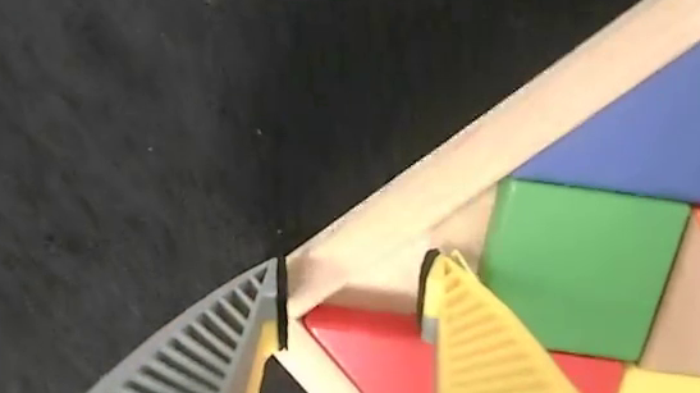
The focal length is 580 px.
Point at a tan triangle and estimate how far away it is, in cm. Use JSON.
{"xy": [694, 339], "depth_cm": 11.8}
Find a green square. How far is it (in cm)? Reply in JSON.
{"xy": [577, 259], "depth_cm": 11.4}
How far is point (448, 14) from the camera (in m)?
0.107
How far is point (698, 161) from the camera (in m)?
0.108
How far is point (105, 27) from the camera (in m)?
0.110
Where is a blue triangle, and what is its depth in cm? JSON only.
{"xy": [666, 141], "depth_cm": 10.7}
